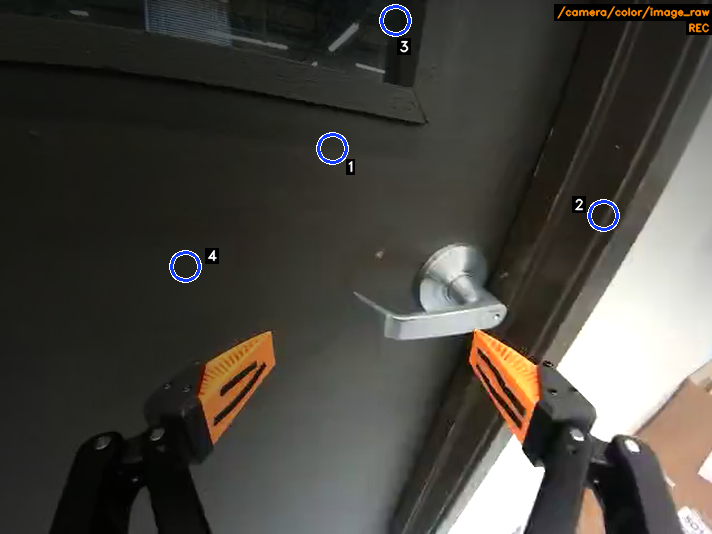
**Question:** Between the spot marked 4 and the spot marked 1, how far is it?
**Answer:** approximately 149 mm

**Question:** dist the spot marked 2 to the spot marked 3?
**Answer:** approximately 225 mm

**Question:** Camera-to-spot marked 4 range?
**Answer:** approximately 211 mm

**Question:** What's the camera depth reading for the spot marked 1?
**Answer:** approximately 203 mm

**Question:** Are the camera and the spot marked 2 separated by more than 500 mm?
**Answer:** no

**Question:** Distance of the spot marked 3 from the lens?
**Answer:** approximately 184 mm

